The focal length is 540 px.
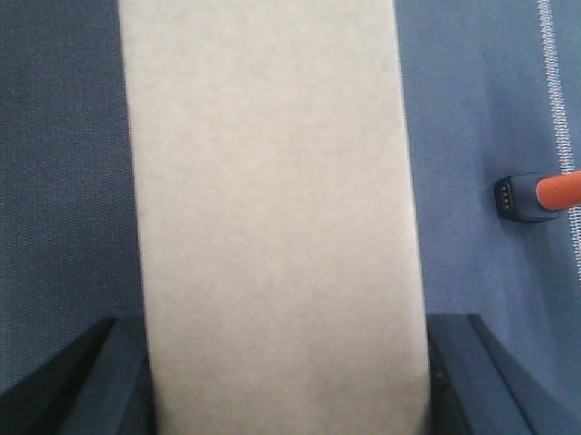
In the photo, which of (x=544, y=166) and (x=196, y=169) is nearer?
(x=196, y=169)

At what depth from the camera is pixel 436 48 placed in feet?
1.62

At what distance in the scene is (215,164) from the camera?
0.08 meters

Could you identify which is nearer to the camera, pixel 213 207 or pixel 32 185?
pixel 213 207

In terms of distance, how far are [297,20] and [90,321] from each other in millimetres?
242

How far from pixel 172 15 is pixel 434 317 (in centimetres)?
7.3

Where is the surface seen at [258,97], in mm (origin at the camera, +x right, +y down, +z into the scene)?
(-5, -19, 85)

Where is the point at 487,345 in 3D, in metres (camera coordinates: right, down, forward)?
(0.031, 0.020, 0.086)

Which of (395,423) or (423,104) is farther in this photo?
(423,104)

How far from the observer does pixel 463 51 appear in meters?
0.52

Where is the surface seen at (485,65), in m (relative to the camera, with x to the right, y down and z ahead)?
(0.193, -0.151, 0.535)

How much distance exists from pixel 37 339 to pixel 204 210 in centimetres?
22.4

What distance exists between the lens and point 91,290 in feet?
0.94

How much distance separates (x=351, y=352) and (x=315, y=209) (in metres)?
0.02

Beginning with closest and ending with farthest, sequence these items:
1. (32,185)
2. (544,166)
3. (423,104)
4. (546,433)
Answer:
(546,433), (32,185), (423,104), (544,166)

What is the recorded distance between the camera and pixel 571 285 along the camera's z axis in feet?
1.88

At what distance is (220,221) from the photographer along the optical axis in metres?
0.08

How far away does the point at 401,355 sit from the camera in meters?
0.08

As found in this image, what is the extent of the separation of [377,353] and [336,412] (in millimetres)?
11

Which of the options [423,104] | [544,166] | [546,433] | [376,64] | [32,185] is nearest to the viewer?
[546,433]

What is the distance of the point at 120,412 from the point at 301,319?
0.093 ft

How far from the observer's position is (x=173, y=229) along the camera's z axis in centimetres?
8.4

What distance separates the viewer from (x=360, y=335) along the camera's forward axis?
83mm
